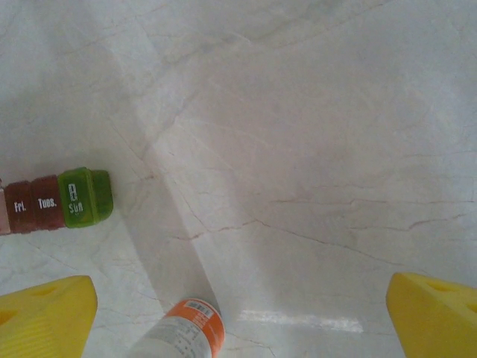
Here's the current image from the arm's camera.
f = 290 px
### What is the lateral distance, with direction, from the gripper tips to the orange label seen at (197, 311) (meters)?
From here, 0.026m to the left.

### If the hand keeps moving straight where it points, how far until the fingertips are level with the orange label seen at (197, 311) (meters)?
Estimated 0.065m.

